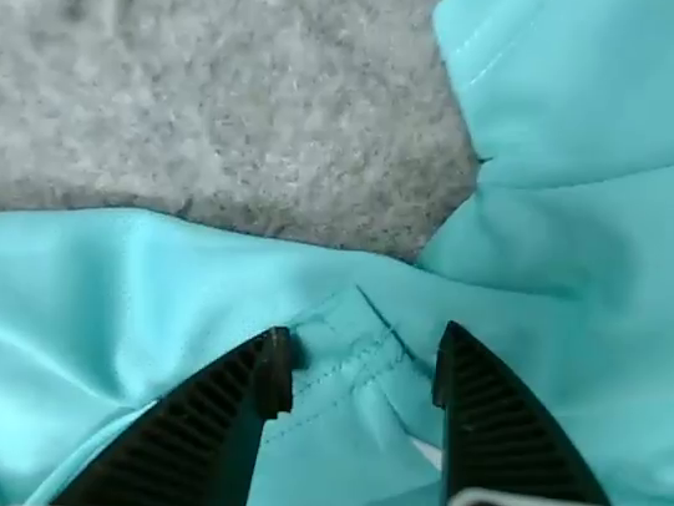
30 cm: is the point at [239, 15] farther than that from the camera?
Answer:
nope
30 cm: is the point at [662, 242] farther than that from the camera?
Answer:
nope
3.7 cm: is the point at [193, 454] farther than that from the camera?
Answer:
yep
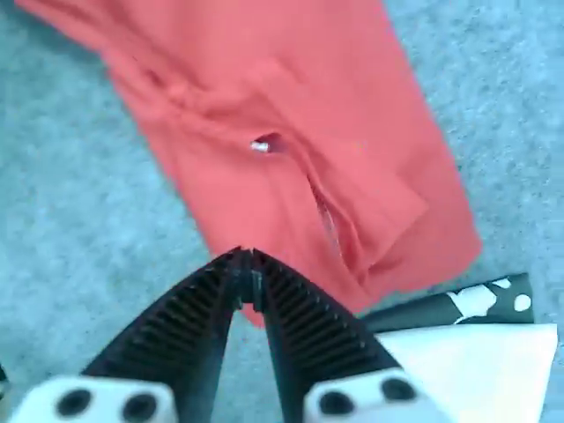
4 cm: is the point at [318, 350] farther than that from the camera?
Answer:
yep
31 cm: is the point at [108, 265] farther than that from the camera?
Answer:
nope
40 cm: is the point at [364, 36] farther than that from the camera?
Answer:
nope
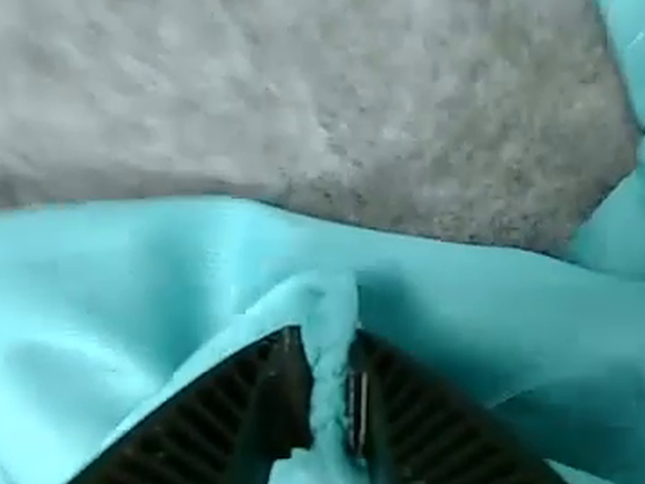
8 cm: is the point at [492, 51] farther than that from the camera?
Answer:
yep
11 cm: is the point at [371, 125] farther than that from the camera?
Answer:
yep
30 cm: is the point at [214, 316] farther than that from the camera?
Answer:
nope
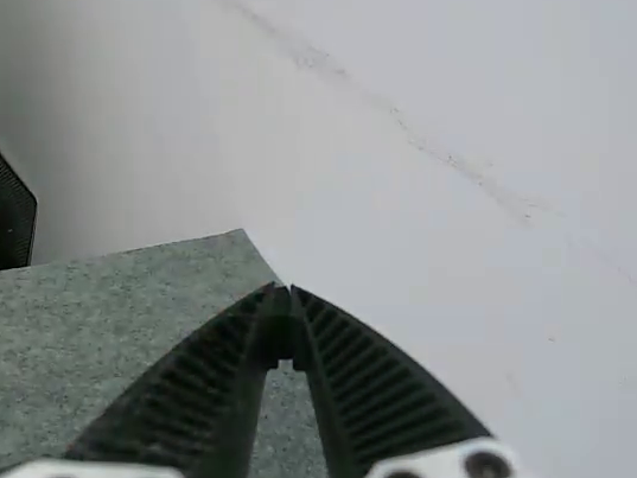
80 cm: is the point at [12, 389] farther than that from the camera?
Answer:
nope
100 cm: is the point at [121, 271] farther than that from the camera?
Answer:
nope
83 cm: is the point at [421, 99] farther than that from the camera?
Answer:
nope
